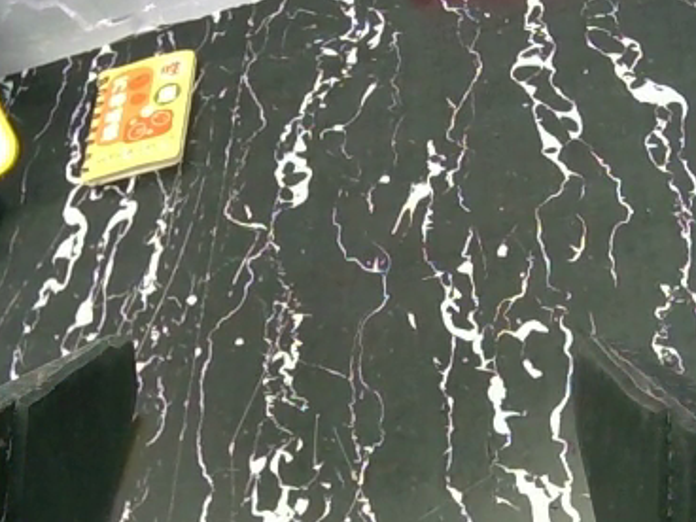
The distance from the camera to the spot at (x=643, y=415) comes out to 106 mm.
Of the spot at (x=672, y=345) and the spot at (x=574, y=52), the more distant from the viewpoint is the spot at (x=574, y=52).
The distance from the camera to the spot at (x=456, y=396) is 356 mm.
